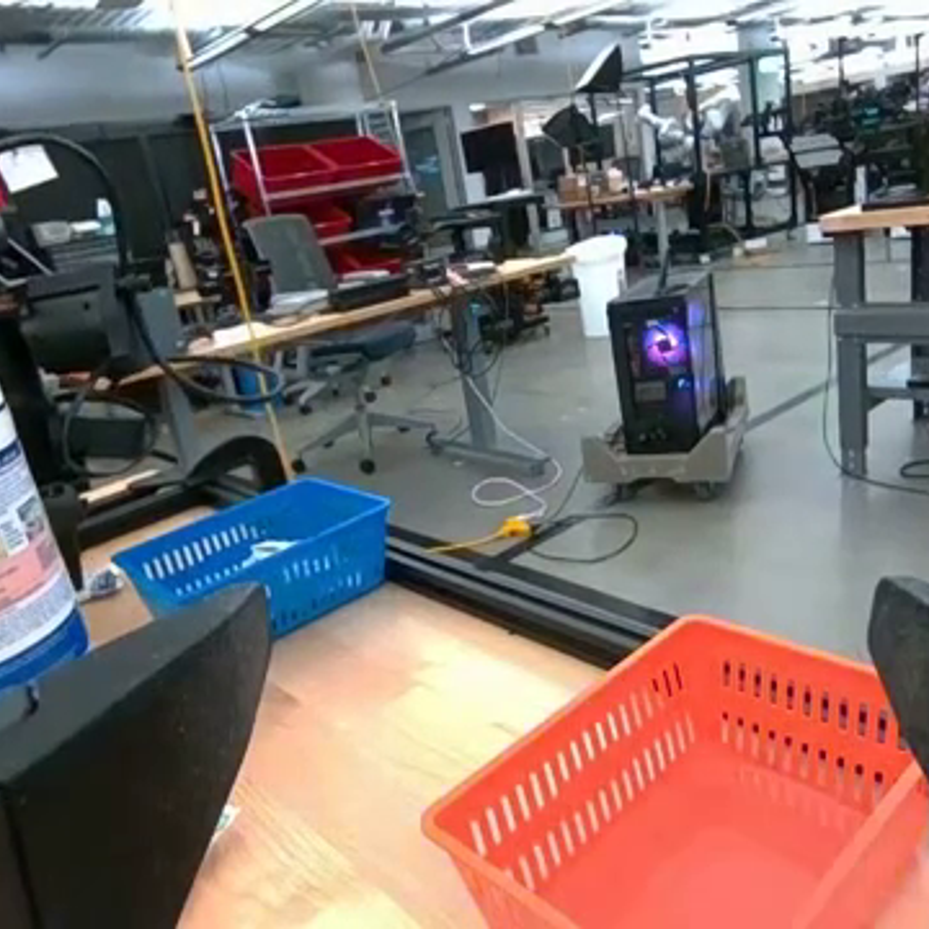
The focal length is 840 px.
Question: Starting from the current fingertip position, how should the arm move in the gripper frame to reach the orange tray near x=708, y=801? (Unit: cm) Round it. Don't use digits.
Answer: right by eight centimetres, down by eighteen centimetres, forward by seventeen centimetres

